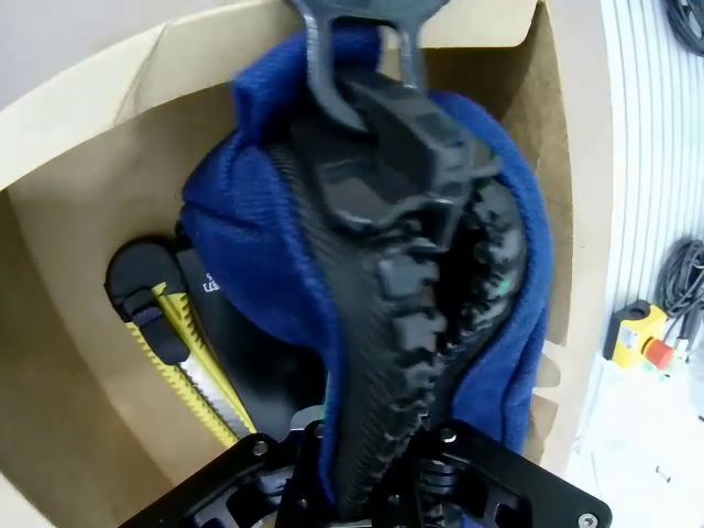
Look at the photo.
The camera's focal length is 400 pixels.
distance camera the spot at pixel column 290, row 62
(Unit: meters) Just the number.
0.07
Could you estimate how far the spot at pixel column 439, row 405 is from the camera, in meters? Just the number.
0.10
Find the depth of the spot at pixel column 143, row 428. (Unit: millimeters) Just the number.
175
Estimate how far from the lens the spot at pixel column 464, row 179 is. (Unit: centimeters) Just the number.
6
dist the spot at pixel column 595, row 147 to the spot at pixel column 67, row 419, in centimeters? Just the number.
30
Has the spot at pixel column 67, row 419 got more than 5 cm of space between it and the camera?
Yes.
